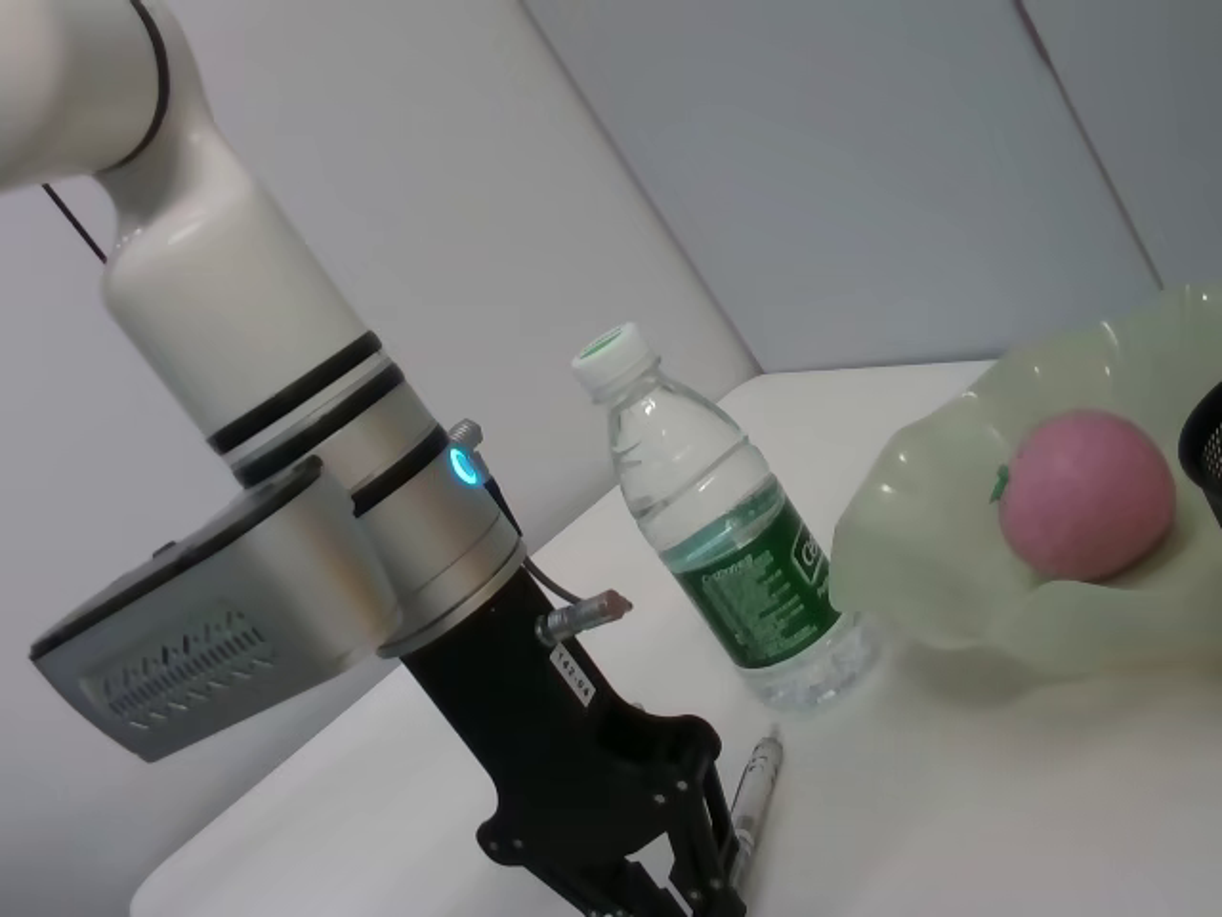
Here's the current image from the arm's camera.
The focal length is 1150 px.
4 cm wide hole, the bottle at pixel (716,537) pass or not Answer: No
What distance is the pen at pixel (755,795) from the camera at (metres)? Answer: 0.446
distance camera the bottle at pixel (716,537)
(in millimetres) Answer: 466
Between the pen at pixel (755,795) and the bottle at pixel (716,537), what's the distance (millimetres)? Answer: 100
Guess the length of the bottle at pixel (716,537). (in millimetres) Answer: 180
